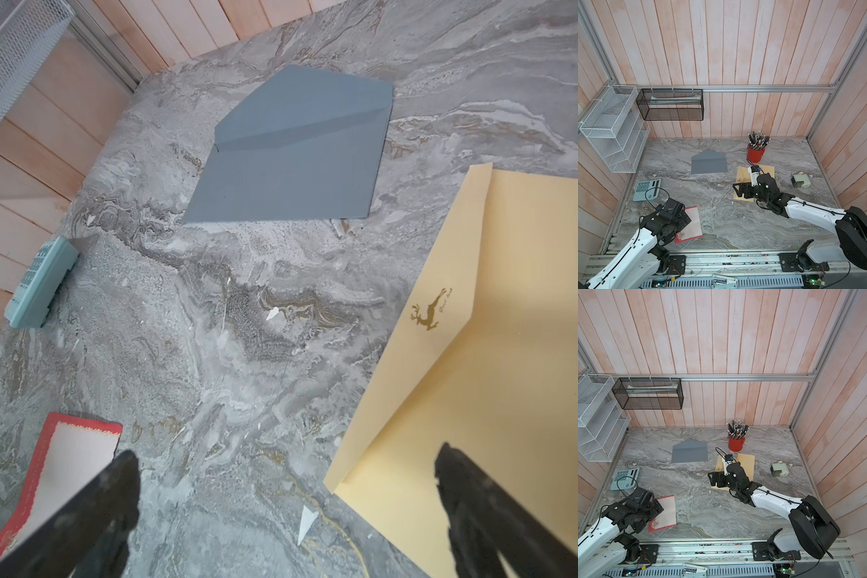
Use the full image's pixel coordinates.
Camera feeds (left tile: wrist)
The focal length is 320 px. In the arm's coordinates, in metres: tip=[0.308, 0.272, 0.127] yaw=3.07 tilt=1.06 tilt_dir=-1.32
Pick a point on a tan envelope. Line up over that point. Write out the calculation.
Tan envelope: pixel (549, 324)
Spot straight below the gripper: (390, 475)
Gap right in the image ≈ 0.094 m
Gap up in the image ≈ 0.068 m
Image right, in the arm's axes = (cos(yaw), sin(yaw)) = (cos(3.07), sin(3.07)) = (-0.997, 0.072)
Image up, in the arm's axes = (-sin(yaw), cos(yaw)) = (-0.072, -0.997)
Move = gap right · image right + gap up · image up = 0.094 · (-0.997, 0.072) + 0.068 · (-0.072, -0.997) = (-0.099, -0.061) m
New position = tip + move = (0.308, 0.272) + (-0.099, -0.061) = (0.209, 0.211) m
Length of the move = √((-0.099)² + (-0.061)²) = 0.116 m
Lined up already (within 0.02 m)? 0.116 ≥ 0.02, so no
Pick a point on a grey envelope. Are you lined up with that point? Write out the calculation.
Grey envelope: pixel (295, 161)
Spot straight below the gripper: (390, 475)
Gap right in the image ≈ -0.061 m
Gap up in the image ≈ 0.261 m
Image right, in the arm's axes = (cos(yaw), sin(yaw)) = (cos(3.07), sin(3.07)) = (-0.997, 0.072)
Image up, in the arm's axes = (-sin(yaw), cos(yaw)) = (-0.072, -0.997)
Move = gap right · image right + gap up · image up = -0.061 · (-0.997, 0.072) + 0.261 · (-0.072, -0.997) = (0.042, -0.265) m
New position = tip + move = (0.308, 0.272) + (0.042, -0.265) = (0.350, 0.007) m
Length of the move = √(0.042² + (-0.265)²) = 0.268 m
Lined up (within 0.02 m)? 0.268 ≥ 0.02, so no
